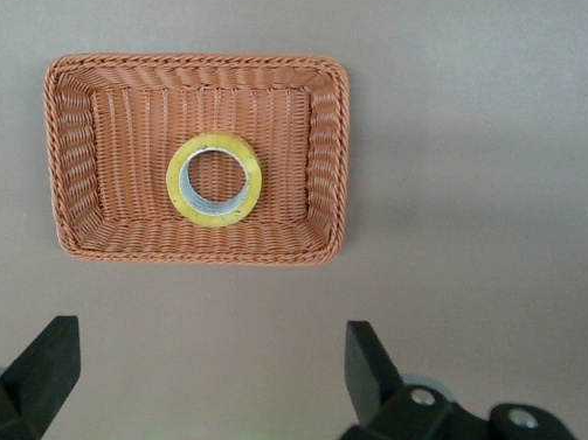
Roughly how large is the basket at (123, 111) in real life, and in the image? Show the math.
True size ≈ 34.4 cm
Opposite edges: (49, 156), (346, 161)
Size in pixels = √((346 - 49)² + (161 - 156)²) = 297 px
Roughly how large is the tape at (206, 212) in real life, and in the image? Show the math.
True size ≈ 11.3 cm
Opposite edges: (166, 179), (261, 179)
Size in pixels = 261 - 166 = 95 px
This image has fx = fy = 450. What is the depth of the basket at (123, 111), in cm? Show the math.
Depth = focal length · true size / size in pixels = 450 · 34.4 / 297 = 52.1 cm
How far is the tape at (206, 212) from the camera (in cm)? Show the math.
Depth = focal length · true size / size in pixels = 450 · 11.3 / 95 = 53.5 cm
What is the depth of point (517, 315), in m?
0.616
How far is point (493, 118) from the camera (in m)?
0.566
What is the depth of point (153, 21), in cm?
55.0
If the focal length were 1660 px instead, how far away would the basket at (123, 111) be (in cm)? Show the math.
Depth = focal length · true size / size in pixels = 1660 · 34.4 / 297 = 192.3 cm
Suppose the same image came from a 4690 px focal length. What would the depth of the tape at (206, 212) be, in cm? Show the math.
Depth = focal length · true size / size in pixels = 4690 · 11.3 / 95 = 557.9 cm
